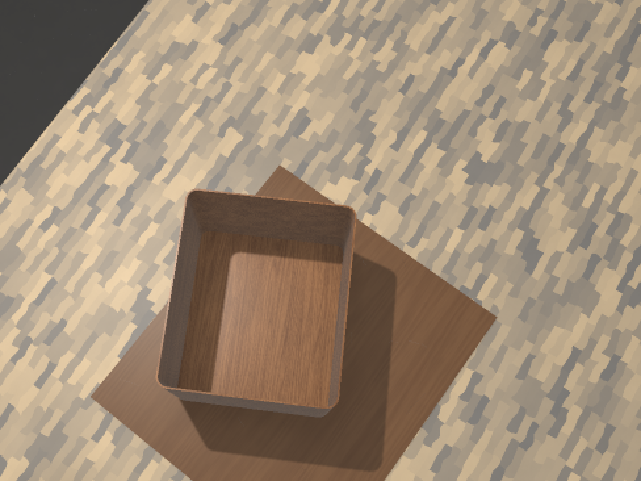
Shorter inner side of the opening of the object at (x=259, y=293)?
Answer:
18.5cm
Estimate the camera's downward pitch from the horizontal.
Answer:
72 deg
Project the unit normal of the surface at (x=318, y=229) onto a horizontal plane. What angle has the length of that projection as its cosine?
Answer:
0 deg
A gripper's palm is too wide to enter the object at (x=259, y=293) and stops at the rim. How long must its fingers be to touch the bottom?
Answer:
14.5cm
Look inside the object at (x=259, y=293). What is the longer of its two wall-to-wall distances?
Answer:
21.6cm
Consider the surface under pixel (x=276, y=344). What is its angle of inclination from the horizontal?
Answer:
0 deg
